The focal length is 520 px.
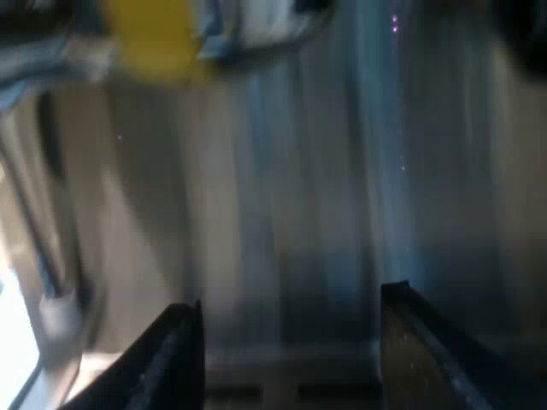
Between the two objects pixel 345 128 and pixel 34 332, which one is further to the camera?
pixel 34 332

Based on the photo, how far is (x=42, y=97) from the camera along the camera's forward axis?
0.171m

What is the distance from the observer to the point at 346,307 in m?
0.203

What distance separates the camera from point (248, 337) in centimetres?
21.3

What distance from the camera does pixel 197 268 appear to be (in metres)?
0.199

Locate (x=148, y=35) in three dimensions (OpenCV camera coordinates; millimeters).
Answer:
(-24, -32, 94)

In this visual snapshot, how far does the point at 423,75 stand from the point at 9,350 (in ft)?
0.725

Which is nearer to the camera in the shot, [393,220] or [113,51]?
[113,51]

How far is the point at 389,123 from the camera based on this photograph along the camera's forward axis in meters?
0.168

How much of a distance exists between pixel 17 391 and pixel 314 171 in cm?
16.2

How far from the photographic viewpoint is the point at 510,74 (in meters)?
0.159

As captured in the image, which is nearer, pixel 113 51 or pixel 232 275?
pixel 113 51

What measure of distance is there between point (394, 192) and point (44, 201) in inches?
4.89

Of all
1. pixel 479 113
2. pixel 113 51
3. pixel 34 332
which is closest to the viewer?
pixel 113 51

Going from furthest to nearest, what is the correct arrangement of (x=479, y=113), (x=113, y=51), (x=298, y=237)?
(x=298, y=237), (x=479, y=113), (x=113, y=51)

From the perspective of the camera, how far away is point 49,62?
0.099m

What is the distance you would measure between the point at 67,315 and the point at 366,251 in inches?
4.65

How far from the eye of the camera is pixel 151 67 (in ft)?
0.323

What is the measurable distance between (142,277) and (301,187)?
73 mm

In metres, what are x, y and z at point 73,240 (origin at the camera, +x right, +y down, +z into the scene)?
(-0.078, 0.010, 0.197)

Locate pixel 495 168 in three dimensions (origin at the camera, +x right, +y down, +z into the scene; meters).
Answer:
(0.070, -0.015, 0.173)

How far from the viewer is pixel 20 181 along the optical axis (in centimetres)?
18.3

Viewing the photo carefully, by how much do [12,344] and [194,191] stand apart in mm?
139
